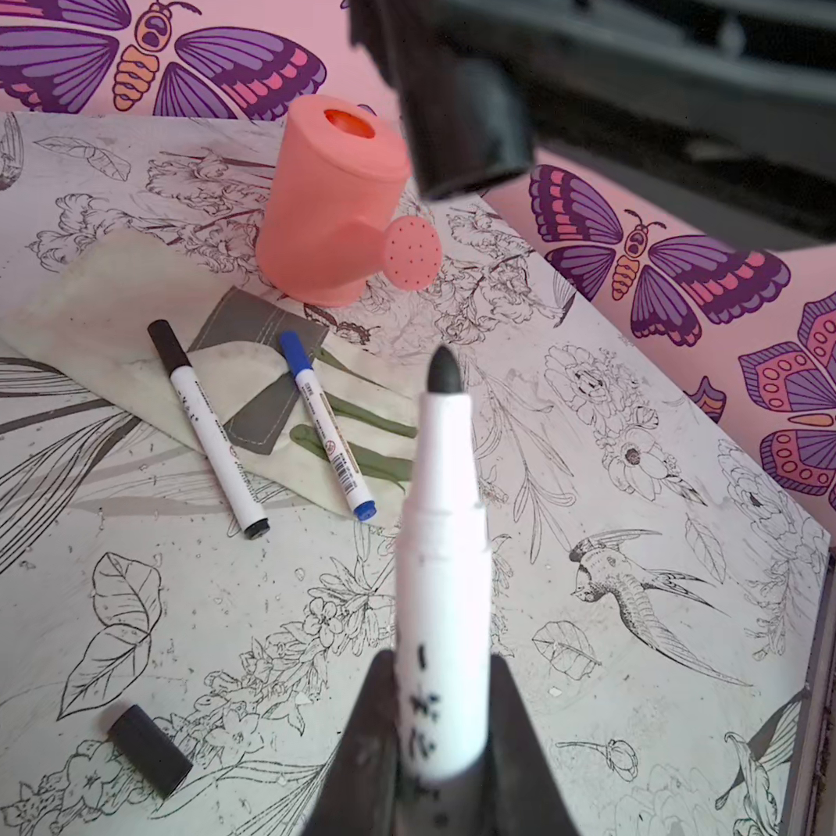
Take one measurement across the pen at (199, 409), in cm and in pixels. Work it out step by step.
True size ≈ 13.7 cm
Edges: (156, 320), (259, 535)
Apparent size = √((259 − 156)² + (535 − 320)²) = 238 px
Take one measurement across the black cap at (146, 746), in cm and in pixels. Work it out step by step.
True size ≈ 3.4 cm
Edges: (119, 717), (180, 782)
Apparent size = √((180 − 119)² + (782 − 717)²) = 89 px
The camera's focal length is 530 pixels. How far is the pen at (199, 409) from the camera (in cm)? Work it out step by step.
Depth = focal length × true size ÷ apparent size = 530 × 13.7 ÷ 238 = 30.5 cm
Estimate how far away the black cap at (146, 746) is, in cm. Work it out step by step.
Depth = focal length × true size ÷ apparent size = 530 × 3.4 ÷ 89 = 20.2 cm
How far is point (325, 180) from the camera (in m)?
0.359
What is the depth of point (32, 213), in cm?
36.4
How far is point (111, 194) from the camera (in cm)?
40.7
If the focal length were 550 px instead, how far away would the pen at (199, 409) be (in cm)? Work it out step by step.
Depth = focal length × true size ÷ apparent size = 550 × 13.7 ÷ 238 = 31.7 cm
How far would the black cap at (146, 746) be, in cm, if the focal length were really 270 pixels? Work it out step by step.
Depth = focal length × true size ÷ apparent size = 270 × 3.4 ÷ 89 = 10.3 cm
